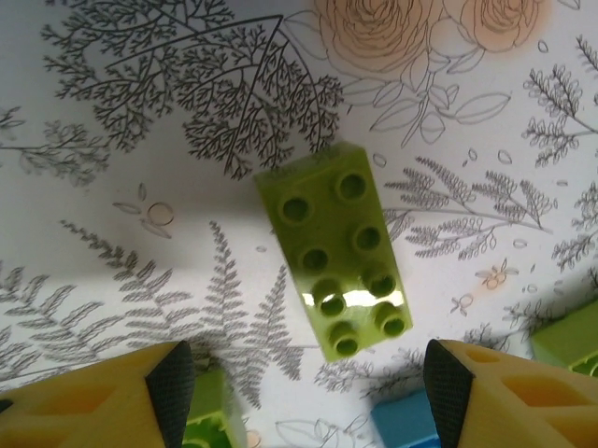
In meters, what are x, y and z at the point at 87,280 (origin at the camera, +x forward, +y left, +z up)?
(0.114, 0.068, -0.018)

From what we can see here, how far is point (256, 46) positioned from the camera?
4.04 inches

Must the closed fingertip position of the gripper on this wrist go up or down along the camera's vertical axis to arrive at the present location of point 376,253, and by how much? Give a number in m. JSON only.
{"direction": "up", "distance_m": 0.026}

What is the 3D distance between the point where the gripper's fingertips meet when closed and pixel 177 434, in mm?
36

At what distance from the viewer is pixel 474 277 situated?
0.470 feet

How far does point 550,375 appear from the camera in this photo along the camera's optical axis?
0.069 meters

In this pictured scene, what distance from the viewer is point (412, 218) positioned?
0.130 metres

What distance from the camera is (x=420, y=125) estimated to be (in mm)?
120

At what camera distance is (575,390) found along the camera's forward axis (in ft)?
0.209

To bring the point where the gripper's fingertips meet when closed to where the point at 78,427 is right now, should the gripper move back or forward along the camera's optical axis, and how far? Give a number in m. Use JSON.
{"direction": "back", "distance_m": 0.038}

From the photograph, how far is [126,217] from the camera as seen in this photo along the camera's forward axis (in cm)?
11.0

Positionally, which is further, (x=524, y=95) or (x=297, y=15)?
(x=524, y=95)

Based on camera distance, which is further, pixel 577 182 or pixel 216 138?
pixel 577 182

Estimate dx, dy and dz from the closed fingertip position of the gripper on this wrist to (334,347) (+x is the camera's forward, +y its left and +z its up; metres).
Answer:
(0.018, -0.008, -0.004)

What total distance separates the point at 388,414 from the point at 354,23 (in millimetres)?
143

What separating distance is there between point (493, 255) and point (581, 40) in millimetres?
79

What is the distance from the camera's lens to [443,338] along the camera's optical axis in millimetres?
150

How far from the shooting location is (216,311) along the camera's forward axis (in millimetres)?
126

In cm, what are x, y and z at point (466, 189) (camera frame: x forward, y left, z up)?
(13.0, -5.9, 1.2)

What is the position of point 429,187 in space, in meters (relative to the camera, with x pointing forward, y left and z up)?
(0.127, -0.044, 0.013)

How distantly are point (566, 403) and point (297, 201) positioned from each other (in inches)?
2.77

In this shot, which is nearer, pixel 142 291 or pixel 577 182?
pixel 142 291

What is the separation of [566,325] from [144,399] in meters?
0.164

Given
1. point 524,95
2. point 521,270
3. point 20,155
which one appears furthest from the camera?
point 521,270

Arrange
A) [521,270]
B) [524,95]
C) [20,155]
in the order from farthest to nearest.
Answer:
[521,270]
[524,95]
[20,155]

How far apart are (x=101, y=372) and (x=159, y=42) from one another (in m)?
0.083

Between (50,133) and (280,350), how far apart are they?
0.102 meters
